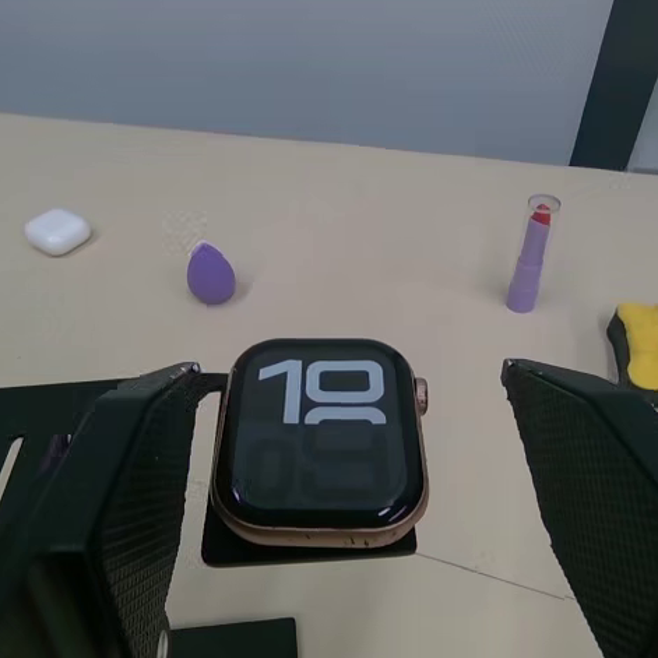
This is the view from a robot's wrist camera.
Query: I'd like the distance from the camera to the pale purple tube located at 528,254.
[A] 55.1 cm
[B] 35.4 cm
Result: [B] 35.4 cm
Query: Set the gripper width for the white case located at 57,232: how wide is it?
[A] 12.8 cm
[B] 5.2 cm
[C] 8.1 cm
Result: [B] 5.2 cm
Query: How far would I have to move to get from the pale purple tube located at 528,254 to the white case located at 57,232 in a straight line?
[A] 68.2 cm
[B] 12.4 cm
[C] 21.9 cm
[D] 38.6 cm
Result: [D] 38.6 cm
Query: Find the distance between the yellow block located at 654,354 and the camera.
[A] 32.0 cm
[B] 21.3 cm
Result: [A] 32.0 cm
